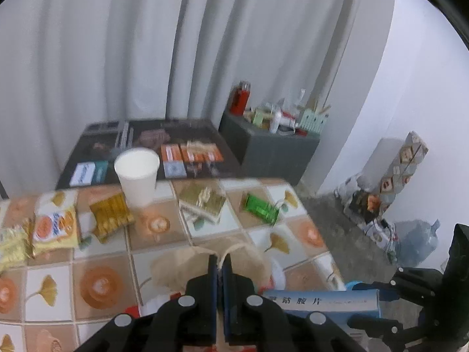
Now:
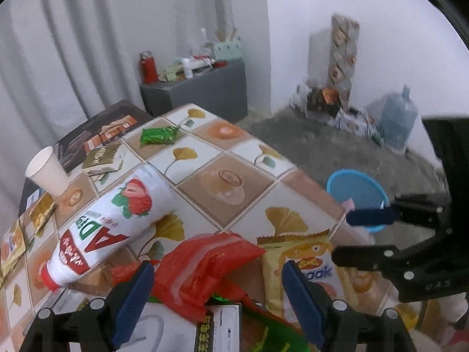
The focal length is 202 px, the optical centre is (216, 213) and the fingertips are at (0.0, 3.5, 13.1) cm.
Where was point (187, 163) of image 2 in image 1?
[280, 255]
